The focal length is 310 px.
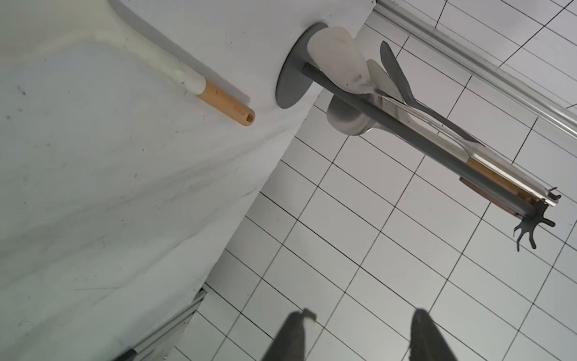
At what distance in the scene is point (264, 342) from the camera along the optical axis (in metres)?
0.748

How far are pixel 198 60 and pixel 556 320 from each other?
79.1 cm

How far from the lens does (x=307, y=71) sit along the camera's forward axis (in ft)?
1.598

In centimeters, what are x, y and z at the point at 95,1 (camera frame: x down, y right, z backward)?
(-9.6, -10.6, -19.1)

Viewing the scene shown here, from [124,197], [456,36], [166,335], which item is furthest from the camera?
[166,335]

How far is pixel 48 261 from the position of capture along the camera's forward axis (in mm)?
303

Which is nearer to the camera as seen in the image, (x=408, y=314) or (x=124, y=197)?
(x=124, y=197)

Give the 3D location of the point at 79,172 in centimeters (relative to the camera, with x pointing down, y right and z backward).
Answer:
(-0.8, -14.9, -26.5)

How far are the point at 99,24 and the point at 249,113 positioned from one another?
0.205 metres

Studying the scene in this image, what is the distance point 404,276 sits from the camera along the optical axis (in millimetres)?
670

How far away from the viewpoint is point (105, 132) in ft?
0.855

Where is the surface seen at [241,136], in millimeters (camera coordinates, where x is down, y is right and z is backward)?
(-62, -63, -474)

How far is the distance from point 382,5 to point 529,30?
0.314 meters

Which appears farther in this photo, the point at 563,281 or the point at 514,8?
the point at 563,281

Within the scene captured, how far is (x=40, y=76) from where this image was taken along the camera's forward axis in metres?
0.196

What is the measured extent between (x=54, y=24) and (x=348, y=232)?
608 millimetres

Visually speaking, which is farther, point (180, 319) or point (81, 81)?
point (180, 319)

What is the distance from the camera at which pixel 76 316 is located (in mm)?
399

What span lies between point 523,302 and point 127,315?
0.718 m

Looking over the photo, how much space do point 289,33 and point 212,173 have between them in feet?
0.684

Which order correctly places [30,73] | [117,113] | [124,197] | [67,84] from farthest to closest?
1. [124,197]
2. [117,113]
3. [67,84]
4. [30,73]

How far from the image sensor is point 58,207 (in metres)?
0.273

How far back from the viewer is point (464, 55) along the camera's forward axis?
1.983 ft
